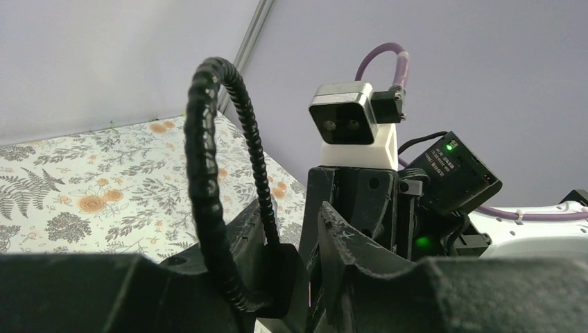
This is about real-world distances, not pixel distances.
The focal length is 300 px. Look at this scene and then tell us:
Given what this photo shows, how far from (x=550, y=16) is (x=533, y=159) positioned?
28.2 cm

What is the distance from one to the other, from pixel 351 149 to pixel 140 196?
51.7cm

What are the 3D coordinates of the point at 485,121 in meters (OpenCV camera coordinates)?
(0.428, -0.108, 0.664)

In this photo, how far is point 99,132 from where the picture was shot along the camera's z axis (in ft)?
2.165

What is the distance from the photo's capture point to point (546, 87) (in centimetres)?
59.6

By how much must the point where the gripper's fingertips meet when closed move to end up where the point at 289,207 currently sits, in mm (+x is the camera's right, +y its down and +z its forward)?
(-14, 81, 652)

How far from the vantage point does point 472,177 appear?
24.4 centimetres

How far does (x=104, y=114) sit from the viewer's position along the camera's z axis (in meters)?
0.666

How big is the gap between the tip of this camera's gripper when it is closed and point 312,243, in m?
0.055

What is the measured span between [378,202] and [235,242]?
11.5 centimetres

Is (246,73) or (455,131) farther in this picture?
(246,73)

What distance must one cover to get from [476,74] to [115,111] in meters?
0.817

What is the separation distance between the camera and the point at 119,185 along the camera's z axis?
586 millimetres

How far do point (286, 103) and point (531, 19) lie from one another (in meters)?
0.591

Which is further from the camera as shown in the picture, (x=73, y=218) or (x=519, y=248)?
(x=73, y=218)

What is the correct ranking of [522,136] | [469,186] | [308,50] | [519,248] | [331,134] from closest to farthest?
[331,134] → [469,186] → [519,248] → [522,136] → [308,50]

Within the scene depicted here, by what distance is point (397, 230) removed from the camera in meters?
0.207

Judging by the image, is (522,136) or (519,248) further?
(522,136)

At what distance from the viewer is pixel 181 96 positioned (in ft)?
2.714

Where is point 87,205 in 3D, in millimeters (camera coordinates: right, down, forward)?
(-369, 64, 523)

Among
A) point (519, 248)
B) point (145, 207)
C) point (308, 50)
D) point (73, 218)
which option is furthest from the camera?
point (308, 50)

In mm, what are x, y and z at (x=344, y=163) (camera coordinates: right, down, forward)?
(36, -5, 221)

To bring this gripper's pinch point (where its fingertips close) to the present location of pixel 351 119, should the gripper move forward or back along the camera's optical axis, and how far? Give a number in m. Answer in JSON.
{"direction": "forward", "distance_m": 0.054}

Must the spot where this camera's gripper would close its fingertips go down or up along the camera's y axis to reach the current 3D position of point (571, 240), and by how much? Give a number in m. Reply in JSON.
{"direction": "down", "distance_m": 0.060}

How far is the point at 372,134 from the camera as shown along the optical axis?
0.675ft

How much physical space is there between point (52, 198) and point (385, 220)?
566 millimetres

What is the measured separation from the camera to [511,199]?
682 mm
